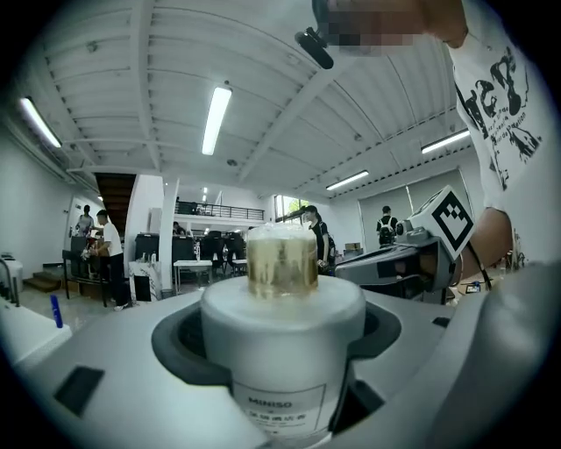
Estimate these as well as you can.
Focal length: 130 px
Could you work out the distance between the surface at x=338, y=143 and the surface at x=333, y=204 in meters?
=> 3.7m
i need the depth for the surface at x=338, y=143
(Unit: meters)
=> 2.5m
Quick sanity check: the surface at x=290, y=179 more than 6m out from the camera?
=> nope
Hey, which is nearer the camera, the surface at x=188, y=203 or the surface at x=236, y=154?
=> the surface at x=236, y=154
